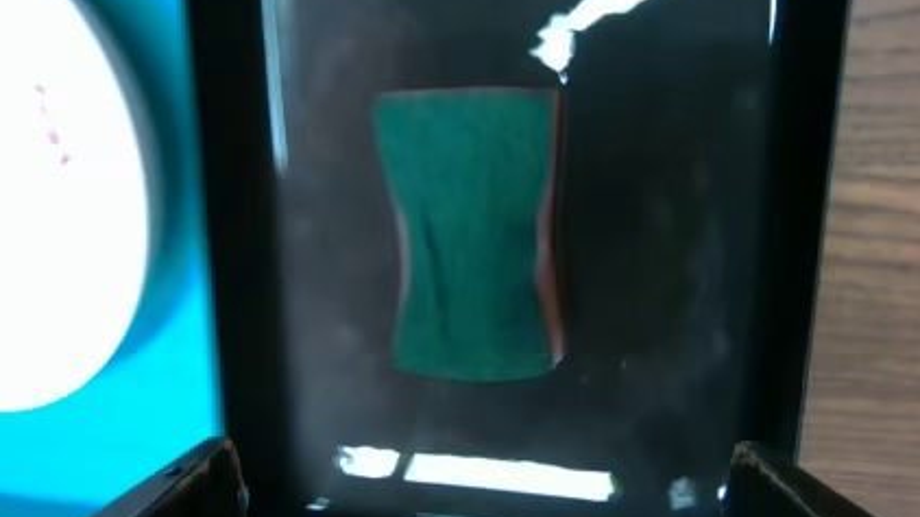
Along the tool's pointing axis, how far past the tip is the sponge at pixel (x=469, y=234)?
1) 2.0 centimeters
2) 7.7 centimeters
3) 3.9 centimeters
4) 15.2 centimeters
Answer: 4
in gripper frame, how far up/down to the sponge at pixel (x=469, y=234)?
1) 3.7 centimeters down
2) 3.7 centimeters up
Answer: 1
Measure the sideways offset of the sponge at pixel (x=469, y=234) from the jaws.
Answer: 0.4 centimeters to the left
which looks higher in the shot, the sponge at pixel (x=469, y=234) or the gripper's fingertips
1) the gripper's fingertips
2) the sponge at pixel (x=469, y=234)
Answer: 2
